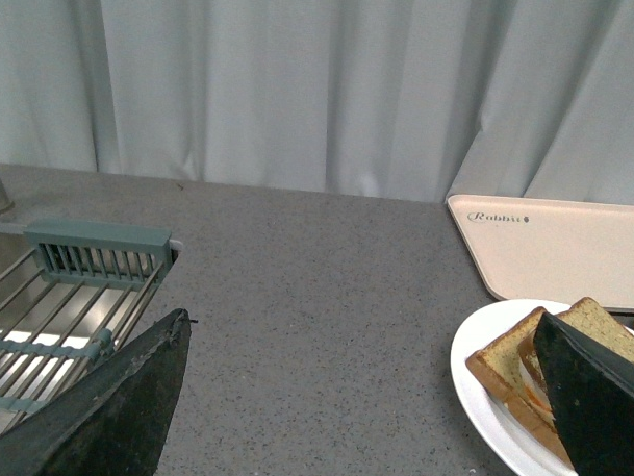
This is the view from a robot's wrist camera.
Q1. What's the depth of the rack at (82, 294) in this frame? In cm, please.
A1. 53.3

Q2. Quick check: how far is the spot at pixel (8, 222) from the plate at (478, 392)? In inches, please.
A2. 25.6

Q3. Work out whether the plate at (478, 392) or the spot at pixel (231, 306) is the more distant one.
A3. spot at pixel (231, 306)

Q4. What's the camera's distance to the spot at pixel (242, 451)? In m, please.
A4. 0.316

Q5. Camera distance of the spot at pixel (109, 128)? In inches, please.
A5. 27.3

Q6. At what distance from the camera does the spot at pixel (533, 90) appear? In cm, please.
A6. 59.3

